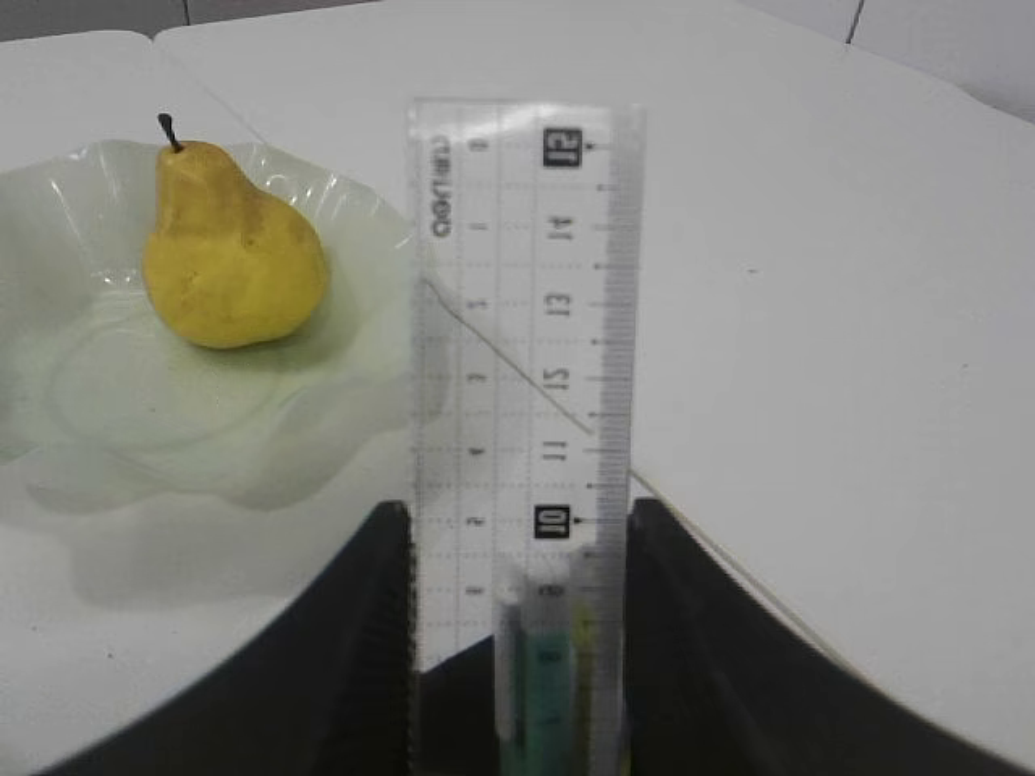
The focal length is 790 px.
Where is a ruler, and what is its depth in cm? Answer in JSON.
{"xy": [526, 189], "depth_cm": 10.3}
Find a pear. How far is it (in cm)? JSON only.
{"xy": [235, 265], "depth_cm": 32.0}
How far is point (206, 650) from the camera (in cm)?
24.6
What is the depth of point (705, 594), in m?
0.089
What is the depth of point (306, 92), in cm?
59.1
